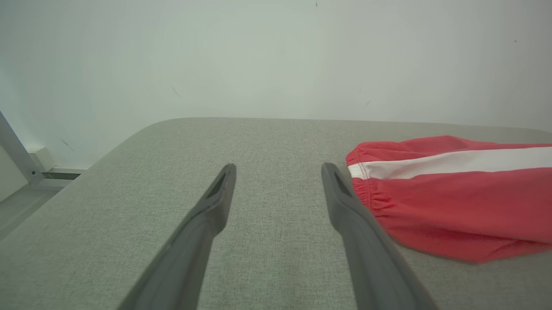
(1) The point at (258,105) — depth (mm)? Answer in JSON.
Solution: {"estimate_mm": 657}
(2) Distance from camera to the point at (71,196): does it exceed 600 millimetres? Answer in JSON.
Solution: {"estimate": false}
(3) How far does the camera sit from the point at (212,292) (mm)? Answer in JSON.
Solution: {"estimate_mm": 176}
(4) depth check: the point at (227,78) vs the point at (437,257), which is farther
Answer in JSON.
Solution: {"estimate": "point at (227,78)"}
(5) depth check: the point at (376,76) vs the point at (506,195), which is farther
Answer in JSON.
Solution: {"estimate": "point at (376,76)"}
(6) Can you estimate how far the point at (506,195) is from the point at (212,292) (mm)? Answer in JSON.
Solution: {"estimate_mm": 300}
